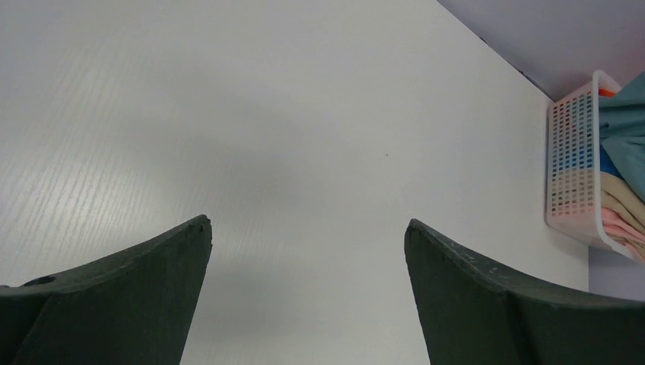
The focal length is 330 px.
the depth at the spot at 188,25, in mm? 345 mm
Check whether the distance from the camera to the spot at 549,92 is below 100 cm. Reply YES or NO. YES
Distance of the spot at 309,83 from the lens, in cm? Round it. 41 cm
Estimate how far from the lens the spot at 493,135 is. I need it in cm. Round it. 61 cm
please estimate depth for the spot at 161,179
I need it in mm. 312 mm
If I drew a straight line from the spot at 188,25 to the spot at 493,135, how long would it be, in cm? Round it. 53 cm
